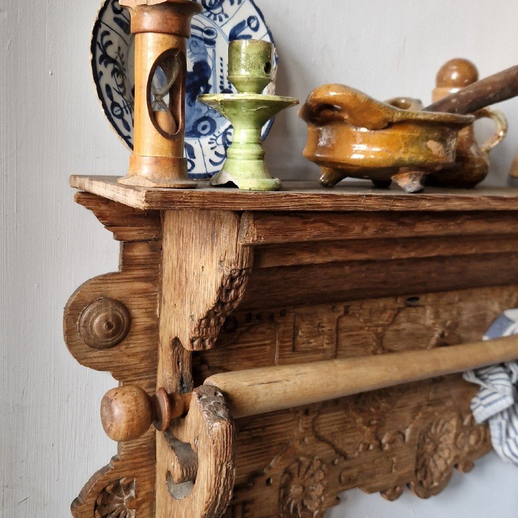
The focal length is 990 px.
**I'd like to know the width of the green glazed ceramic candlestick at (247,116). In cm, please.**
8 centimetres.

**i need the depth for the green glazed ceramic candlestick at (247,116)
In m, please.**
0.86 metres.

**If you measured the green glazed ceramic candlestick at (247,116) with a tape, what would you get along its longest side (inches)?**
5 inches.

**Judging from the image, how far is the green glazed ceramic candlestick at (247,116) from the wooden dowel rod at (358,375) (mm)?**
307 millimetres.

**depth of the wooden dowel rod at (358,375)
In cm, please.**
101 centimetres.

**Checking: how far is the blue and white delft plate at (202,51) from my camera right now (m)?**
1.01 metres.

